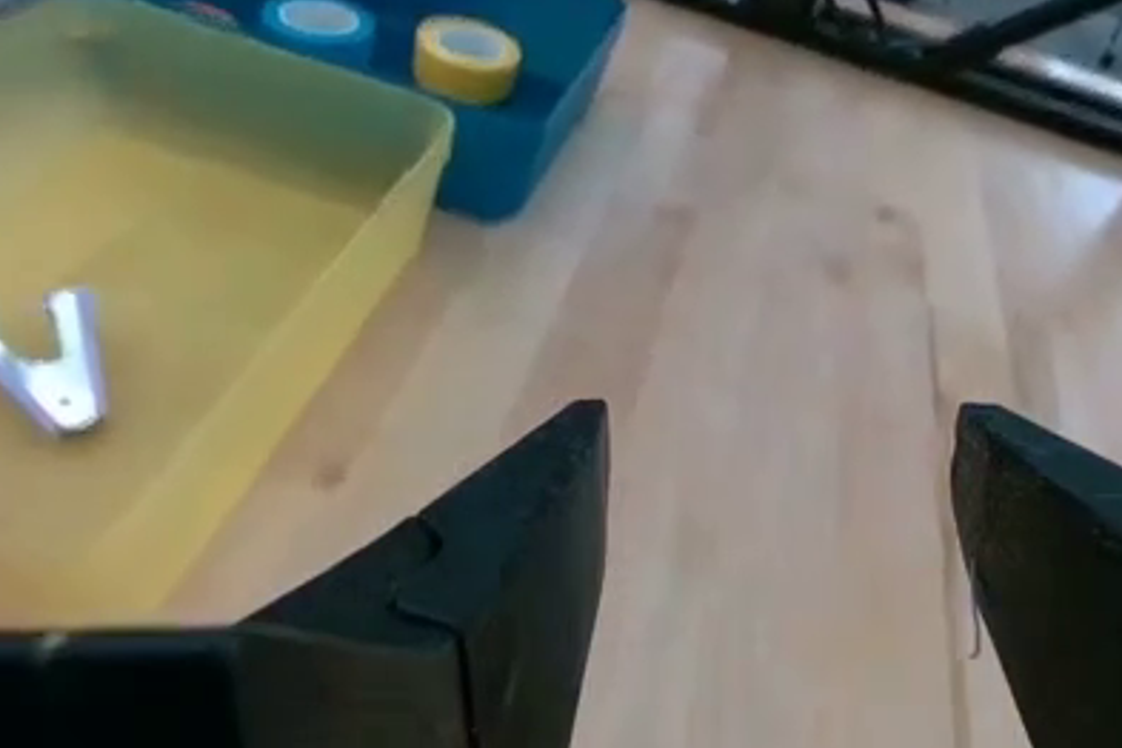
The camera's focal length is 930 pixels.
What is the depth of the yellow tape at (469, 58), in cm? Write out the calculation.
True span ≈ 6.0 cm
Opposite edges: (416, 48), (519, 74)
Apparent span = √((519 − 416)² + (74 − 48)²) = 106 px
Distance from the camera = focal length × true span / apparent span = 930 × 6.0 / 106 = 52.6 cm
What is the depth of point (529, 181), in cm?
46.0
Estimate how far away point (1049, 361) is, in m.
0.51
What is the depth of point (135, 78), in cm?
43.8
